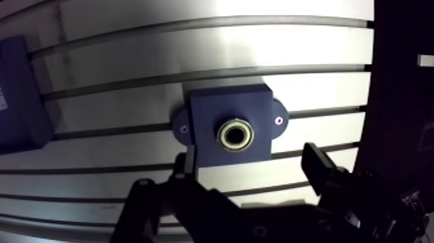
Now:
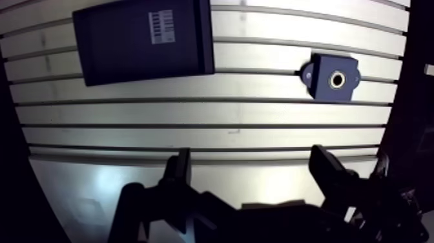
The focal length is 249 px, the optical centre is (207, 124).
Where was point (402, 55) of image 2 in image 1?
[370, 62]
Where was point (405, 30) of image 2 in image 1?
[371, 19]
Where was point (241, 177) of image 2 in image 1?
out of view
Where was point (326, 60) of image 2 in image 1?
[201, 103]
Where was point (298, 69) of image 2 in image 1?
[167, 120]
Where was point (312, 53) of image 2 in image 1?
[186, 92]
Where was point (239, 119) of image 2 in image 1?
[106, 193]
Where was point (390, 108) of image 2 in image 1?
[357, 148]
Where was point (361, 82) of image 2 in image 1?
[290, 121]
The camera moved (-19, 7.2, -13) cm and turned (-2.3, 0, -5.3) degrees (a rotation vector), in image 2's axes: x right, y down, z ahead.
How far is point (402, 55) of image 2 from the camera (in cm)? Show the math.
In image 1: (370, 62)
Lens distortion: too large to triangulate
Depth ≈ 35.9 cm
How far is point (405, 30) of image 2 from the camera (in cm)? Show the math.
In image 1: (371, 19)
Lens distortion: too large to triangulate
Depth ≈ 33.5 cm
